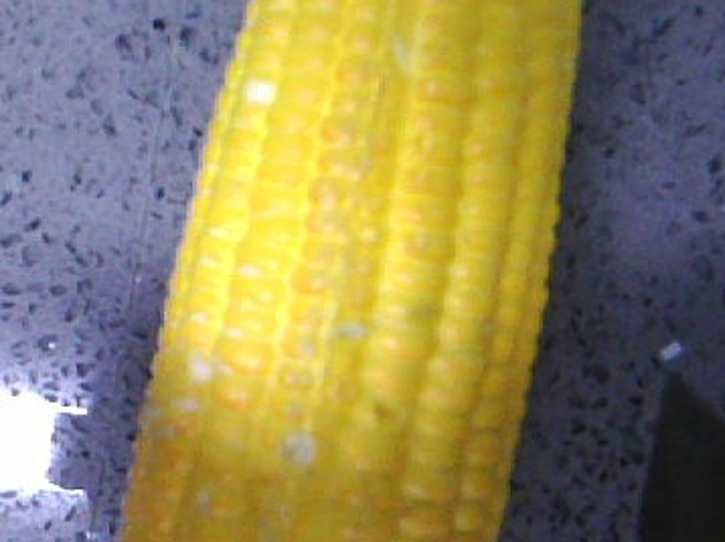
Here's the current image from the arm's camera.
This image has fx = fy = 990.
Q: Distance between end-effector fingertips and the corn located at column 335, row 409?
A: 0.011 metres
